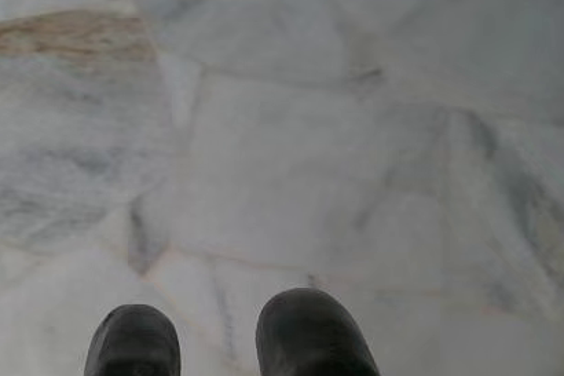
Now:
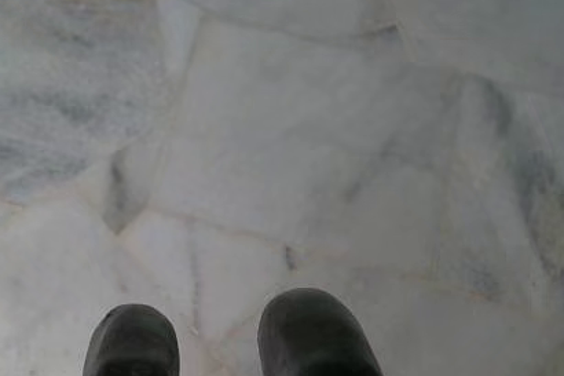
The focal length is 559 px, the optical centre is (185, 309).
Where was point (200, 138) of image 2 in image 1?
[213, 180]
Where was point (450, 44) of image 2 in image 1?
[430, 82]
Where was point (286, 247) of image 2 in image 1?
[309, 275]
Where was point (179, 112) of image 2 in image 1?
[190, 157]
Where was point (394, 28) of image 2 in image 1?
[379, 71]
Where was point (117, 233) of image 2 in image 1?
[142, 275]
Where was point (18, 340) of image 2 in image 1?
out of view
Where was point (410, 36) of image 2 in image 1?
[393, 77]
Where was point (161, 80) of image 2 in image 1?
[170, 130]
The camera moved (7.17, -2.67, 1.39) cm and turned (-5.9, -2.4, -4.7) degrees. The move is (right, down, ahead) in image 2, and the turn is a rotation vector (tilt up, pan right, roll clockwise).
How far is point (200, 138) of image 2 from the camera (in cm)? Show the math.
Same point in image 1: (213, 180)
Lens distortion: small
With the camera's turn undone = (213, 180) rotated by (5.9, 2.4, 4.7) degrees = (251, 121)
Disparity in x = 251 - 200 = 51 px
Pixels from centre = 251 - 185 = 66 px
Depth = (focal length * move right - pixels from centre * move ahead) / disparity = (559 * 7.17 - 66 * 1.39) / 51 = (4008.03 - 91.74) / 51 = 3916.29 / 51 = 76.8 cm
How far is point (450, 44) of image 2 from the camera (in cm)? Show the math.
Same point in image 1: (430, 82)
Lens distortion: small
With the camera's turn undone = (430, 82) rotated by (5.9, 2.4, 4.7) degrees = (493, 30)
Disparity in x = 493 - 450 = 43 px
Pixels from centre = 493 - 185 = 308 px
Depth = (focal length * move right - pixels from centre * move ahead) / disparity = (559 * 7.17 - 308 * 1.39) / 43 = (4008.03 - 428.12) / 43 = 3579.91 / 43 = 83.3 cm
